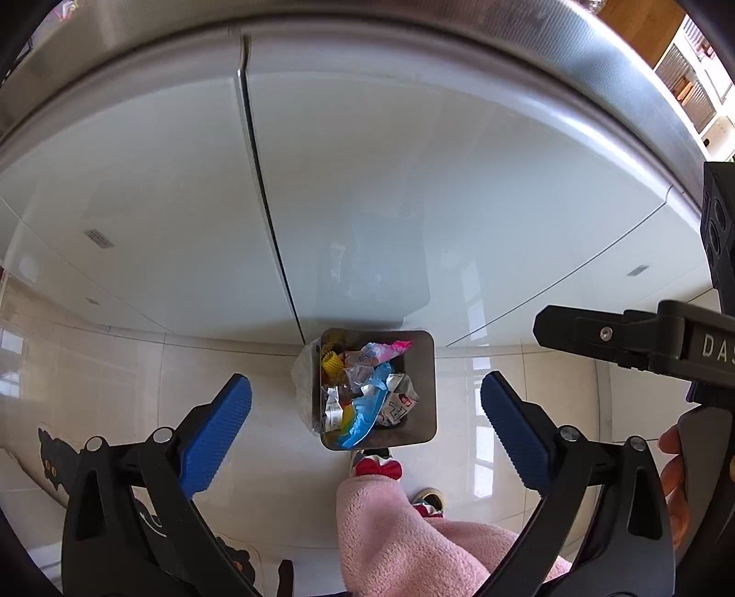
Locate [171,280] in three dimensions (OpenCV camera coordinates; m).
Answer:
(-0.274, -0.022, 0.324)

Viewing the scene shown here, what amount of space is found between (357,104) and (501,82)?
0.08 metres

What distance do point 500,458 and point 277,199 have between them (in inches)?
36.08

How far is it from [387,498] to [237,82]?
621 millimetres

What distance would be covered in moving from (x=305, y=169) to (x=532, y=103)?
0.471 ft

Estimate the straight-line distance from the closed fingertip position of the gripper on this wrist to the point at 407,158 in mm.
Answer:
125

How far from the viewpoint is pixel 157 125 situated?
11.1cm

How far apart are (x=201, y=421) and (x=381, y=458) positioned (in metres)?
0.66

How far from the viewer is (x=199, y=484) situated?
60 mm

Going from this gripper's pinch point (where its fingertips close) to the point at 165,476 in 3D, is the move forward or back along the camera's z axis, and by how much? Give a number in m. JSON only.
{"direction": "back", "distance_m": 0.083}

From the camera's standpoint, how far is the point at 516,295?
383 mm

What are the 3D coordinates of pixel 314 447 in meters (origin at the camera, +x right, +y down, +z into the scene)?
(-0.141, 0.396, 0.660)

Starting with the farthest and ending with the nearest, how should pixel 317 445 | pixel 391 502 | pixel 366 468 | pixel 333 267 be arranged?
pixel 317 445, pixel 366 468, pixel 391 502, pixel 333 267

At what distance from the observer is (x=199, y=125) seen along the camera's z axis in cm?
12.1

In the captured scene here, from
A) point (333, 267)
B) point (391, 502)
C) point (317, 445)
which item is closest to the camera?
point (333, 267)

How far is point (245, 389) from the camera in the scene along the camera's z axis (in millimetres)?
103

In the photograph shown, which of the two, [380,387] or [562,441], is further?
[380,387]

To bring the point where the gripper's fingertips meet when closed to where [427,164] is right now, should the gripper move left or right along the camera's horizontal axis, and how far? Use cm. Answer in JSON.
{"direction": "right", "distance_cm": 3.8}

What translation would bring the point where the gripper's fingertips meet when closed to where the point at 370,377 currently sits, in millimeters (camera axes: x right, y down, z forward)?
(3, 117, 384)

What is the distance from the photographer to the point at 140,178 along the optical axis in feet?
0.48

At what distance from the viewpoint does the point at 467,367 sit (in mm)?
799

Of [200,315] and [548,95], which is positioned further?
[200,315]

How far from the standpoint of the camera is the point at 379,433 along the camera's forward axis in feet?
1.54

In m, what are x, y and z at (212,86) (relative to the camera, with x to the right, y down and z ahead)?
(-0.079, -0.107, 0.098)

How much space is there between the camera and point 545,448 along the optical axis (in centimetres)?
6.1

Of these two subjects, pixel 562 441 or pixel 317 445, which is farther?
pixel 317 445

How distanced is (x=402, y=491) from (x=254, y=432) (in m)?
0.41
